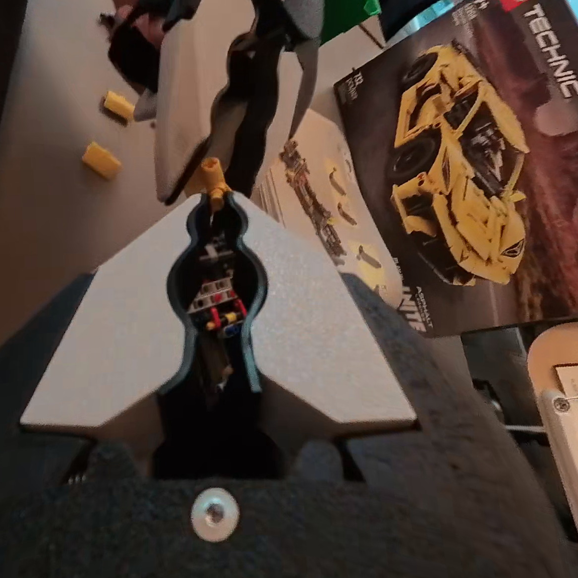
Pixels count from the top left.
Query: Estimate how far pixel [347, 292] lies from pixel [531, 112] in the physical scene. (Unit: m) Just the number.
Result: 0.471
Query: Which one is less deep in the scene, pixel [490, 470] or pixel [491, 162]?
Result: pixel [490, 470]
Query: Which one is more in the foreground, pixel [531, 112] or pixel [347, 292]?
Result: pixel [347, 292]
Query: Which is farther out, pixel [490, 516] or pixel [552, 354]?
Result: pixel [552, 354]
